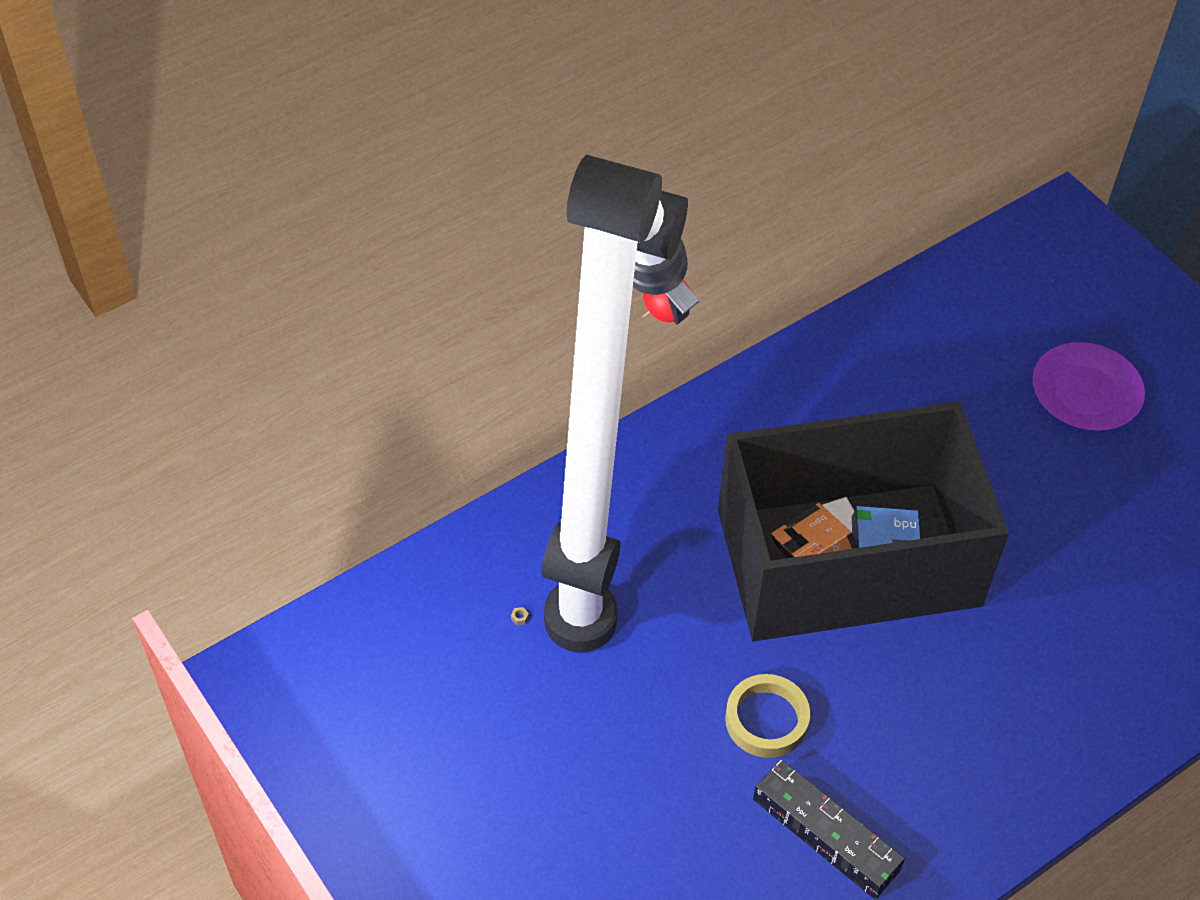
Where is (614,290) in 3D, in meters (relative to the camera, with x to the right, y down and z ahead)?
(0.015, -0.161, 1.852)

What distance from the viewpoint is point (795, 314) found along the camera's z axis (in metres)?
3.485

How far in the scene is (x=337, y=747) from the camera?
2200mm

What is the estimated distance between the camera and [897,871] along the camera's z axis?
2.099 metres

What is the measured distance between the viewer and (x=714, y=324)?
11.378 ft

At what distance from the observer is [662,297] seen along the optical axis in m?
2.189

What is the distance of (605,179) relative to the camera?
5.808 feet

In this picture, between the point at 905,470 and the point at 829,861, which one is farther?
the point at 905,470

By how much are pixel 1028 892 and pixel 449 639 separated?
109.1 centimetres

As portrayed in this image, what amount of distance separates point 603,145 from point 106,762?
1.594 m

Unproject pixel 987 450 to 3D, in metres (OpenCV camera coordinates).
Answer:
(0.521, 0.001, 2.469)

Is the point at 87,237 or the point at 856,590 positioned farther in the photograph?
the point at 87,237

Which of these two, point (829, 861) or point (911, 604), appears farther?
point (911, 604)

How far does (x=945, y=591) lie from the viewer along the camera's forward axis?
7.468ft

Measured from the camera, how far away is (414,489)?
3239 mm

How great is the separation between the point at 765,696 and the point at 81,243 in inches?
66.37

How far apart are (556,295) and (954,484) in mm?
1326
